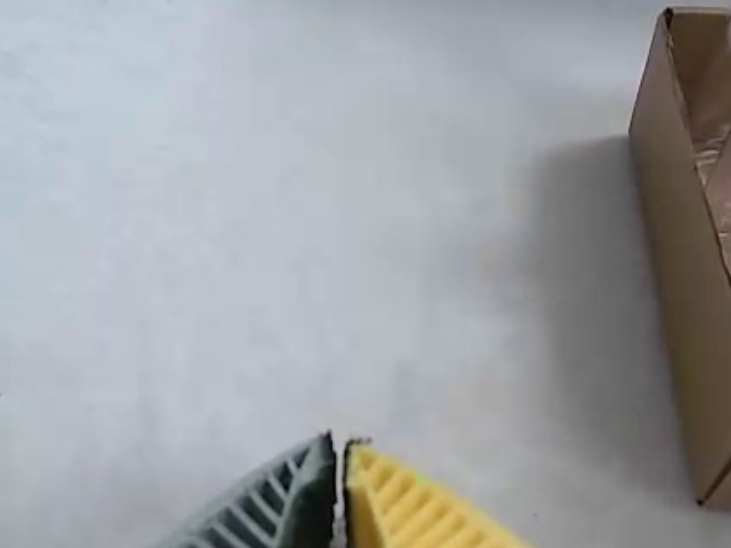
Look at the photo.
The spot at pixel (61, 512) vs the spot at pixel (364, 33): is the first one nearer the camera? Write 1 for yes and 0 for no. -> 1
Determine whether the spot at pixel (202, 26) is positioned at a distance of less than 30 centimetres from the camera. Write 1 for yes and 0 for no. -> 0
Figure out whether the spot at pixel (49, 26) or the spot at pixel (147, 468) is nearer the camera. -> the spot at pixel (147, 468)
